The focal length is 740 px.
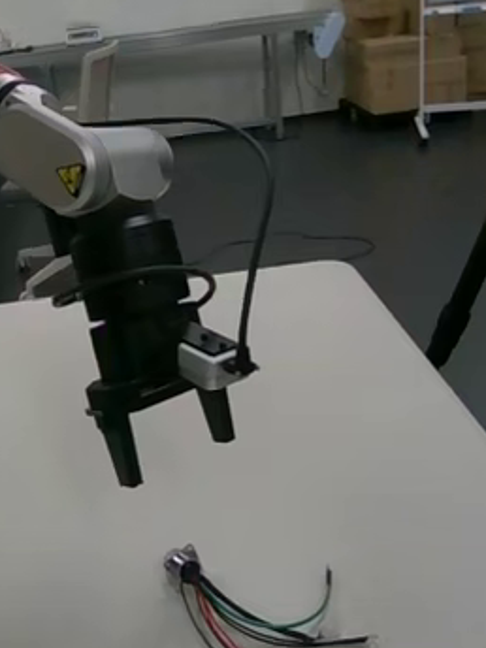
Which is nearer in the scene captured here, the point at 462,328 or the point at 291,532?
the point at 291,532

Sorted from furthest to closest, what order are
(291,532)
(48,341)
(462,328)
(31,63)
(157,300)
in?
(31,63), (462,328), (48,341), (291,532), (157,300)

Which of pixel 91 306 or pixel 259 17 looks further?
pixel 259 17

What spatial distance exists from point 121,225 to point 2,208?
11.997 feet

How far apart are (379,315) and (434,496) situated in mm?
396

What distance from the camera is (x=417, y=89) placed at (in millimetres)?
4687

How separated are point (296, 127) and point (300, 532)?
15.411 feet

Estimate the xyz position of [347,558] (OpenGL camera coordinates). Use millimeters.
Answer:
(94, -214, -708)

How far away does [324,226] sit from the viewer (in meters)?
3.54

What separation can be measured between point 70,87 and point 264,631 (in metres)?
4.34

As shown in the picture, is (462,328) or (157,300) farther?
(462,328)

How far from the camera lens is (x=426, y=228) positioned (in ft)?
11.22

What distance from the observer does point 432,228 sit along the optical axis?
11.200ft

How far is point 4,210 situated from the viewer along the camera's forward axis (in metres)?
3.96

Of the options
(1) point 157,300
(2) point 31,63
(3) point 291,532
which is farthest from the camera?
(2) point 31,63

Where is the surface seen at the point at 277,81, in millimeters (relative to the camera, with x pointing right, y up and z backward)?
(232, 1625, -4907)

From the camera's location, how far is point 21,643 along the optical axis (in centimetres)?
63.8

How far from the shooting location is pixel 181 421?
91.3 cm

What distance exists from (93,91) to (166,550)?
2201 mm

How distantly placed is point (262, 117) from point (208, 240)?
1.88 m

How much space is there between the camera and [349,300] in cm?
117.5

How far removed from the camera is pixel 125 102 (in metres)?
4.77

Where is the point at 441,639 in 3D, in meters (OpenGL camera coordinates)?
(0.157, -0.252, -0.626)
